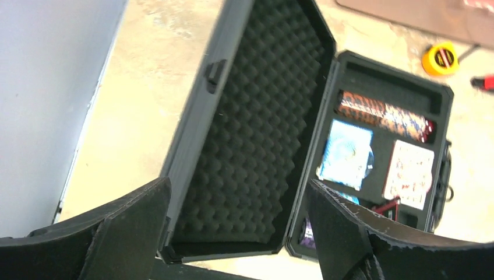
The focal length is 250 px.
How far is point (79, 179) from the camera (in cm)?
40.1
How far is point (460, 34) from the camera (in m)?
0.466
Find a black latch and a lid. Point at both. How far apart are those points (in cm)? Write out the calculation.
Black latch: pixel (215, 68), depth ≈ 22.6 cm
Lid: pixel (233, 166), depth ≈ 29.1 cm
Gap in the image plane ≈ 9.5 cm
Depth gap = 29.1 - 22.6 = 6.5 cm
Straight-line distance = √(gap in the image plane² + depth gap²) = √(9.5² + 6.5²) = 11.5 cm
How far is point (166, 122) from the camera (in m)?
0.423
